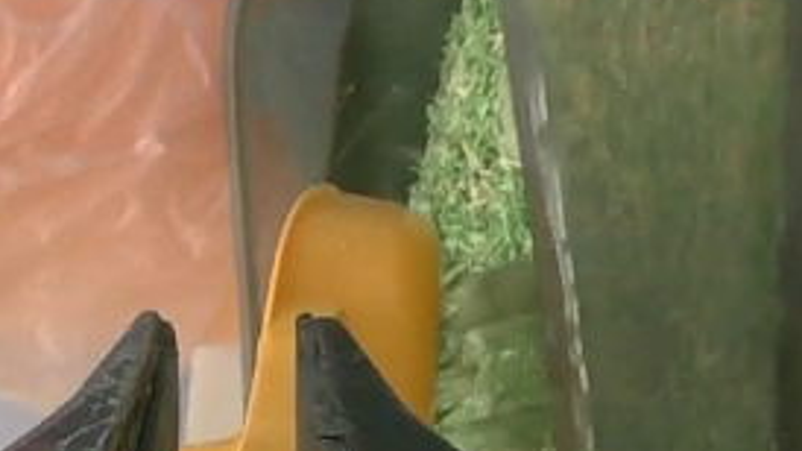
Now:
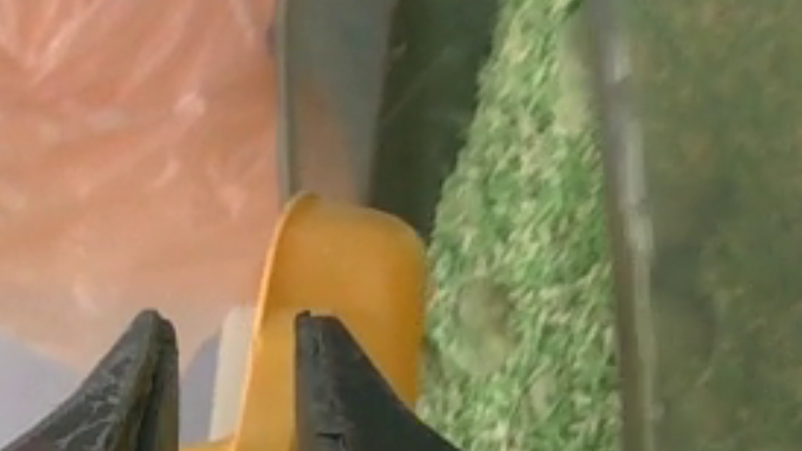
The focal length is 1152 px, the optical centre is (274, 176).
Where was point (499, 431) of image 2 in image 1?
out of view
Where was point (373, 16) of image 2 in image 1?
[321, 56]
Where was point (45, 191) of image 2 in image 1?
[6, 238]
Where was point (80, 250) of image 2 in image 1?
[43, 295]
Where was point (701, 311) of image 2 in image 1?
[627, 345]
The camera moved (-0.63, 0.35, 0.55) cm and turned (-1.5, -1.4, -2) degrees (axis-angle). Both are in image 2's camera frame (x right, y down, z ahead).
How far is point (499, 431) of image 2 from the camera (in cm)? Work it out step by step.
Same point in image 1: out of view, so can't triangulate
Depth ~ 35.9 cm
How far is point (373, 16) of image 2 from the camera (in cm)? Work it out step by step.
Same point in image 1: (321, 56)
Lens distortion: small
Corrected for the turn = (321, 56) rotated by (1.5, 1.4, 2) degrees = (354, 27)
Shift in x = 354 - 373 = -19 px
Pixels from centre = 354 - 274 = 80 px
Depth = (focal length * move right - pixels from centre * move ahead) / shift = (1152 * (-0.63) - 80 * 0.55) / (-19) = (-725.76 - 44) / (-19) = -769.76 / (-19) = 40.5 cm
